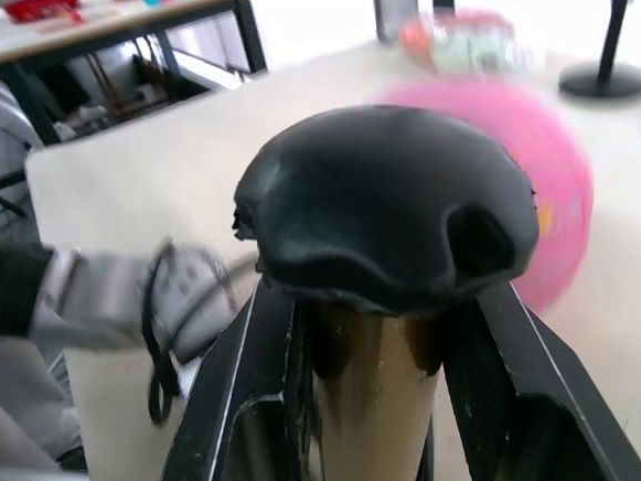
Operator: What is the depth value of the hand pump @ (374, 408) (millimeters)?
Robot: 83
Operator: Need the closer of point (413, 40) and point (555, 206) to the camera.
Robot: point (555, 206)
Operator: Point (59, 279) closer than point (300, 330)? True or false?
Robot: False
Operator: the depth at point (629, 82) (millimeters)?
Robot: 534
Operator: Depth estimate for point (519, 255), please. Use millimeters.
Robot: 62
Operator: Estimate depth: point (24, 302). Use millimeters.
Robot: 251
